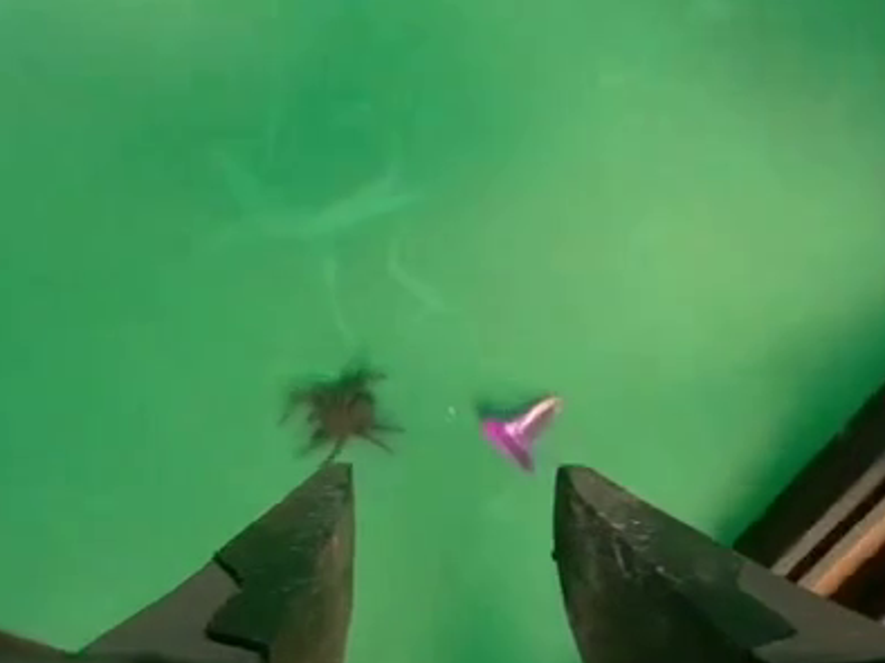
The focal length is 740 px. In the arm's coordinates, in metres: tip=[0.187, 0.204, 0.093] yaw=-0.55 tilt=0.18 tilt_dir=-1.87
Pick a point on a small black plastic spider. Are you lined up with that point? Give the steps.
Small black plastic spider: pixel (340, 401)
Where the gripper would land: (432, 270)
Gap right in the image ≈ -0.025 m
Gap up in the image ≈ -0.038 m
Image right, in the arm's axes = (cos(yaw), sin(yaw)) = (cos(-0.55), sin(-0.55)) = (0.853, -0.523)
Image up, in the arm's axes = (-sin(yaw), cos(yaw)) = (0.523, 0.853)
Move = gap right × image right + gap up × image up = -0.025 × (0.853, -0.523) + (-0.038) × (0.523, 0.853) = (-0.041, -0.019) m
Target = tip + move = (0.187, 0.204) + (-0.041, -0.019) = (0.146, 0.185) m
Distance to move = √((-0.041)² + (-0.019)²) = 0.045 m
Lined up (within 0.02 m)? 0.045 ≥ 0.02, so no
